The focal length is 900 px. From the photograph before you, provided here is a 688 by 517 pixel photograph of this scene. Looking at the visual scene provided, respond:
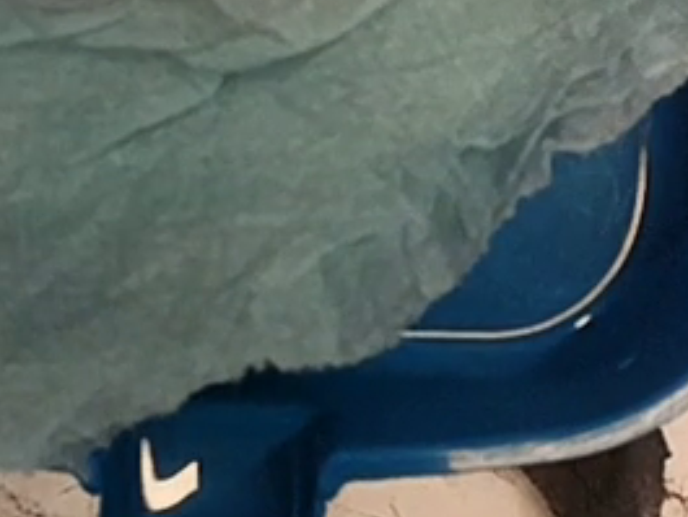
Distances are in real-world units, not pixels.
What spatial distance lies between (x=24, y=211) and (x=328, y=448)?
1.28 inches

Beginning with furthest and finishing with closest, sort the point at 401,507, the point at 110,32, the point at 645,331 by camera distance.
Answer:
the point at 401,507
the point at 645,331
the point at 110,32

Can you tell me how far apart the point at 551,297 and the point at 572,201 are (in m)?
0.01

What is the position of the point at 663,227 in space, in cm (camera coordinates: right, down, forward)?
(3.5, -0.3, 9.5)

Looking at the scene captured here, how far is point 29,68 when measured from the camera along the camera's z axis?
68mm

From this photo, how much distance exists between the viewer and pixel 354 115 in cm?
7.5

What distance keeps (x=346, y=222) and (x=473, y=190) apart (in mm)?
12

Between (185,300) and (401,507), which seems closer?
(185,300)

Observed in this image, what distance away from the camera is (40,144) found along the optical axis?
0.07 m

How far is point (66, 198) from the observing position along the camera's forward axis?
7.1 cm

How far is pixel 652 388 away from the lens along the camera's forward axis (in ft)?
0.27

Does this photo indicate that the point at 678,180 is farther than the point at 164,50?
Yes

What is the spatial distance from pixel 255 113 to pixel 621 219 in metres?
0.05

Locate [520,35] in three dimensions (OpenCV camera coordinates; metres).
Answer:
(0.016, -0.019, 0.077)

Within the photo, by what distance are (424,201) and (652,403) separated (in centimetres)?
2.8

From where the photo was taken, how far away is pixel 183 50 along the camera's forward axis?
0.07 metres

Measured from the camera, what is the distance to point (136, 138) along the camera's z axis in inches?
2.82

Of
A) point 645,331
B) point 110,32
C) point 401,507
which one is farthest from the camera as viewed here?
point 401,507

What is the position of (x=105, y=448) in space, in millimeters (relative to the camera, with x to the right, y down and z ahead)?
(-20, 16, 74)

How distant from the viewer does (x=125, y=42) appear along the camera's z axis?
0.228ft

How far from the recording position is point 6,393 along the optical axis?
0.07 metres
